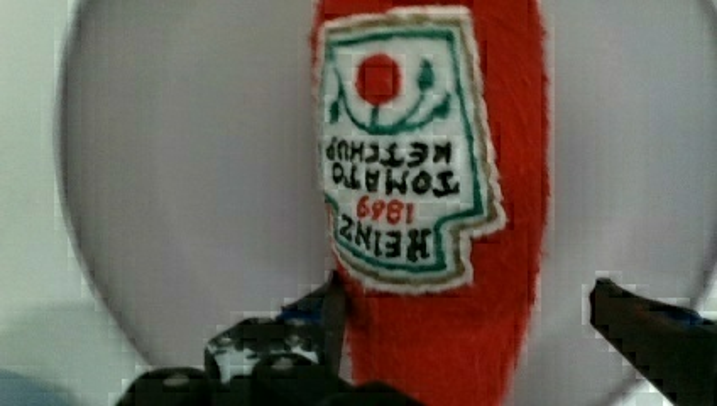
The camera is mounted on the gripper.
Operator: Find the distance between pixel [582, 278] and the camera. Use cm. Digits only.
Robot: 18.9
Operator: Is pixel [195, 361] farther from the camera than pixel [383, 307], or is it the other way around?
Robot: pixel [195, 361]
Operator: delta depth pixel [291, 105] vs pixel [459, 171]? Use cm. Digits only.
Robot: 4.5
